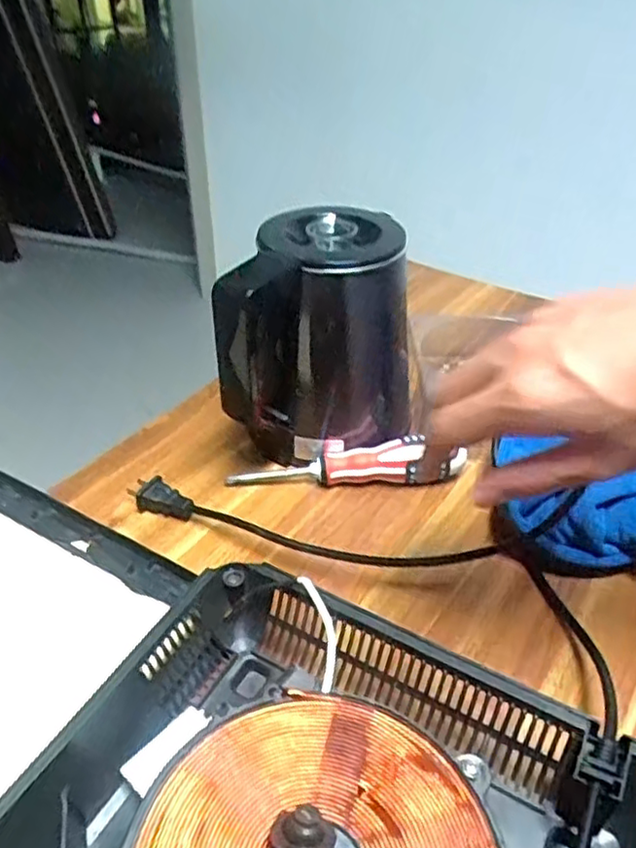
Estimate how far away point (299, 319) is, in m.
0.47
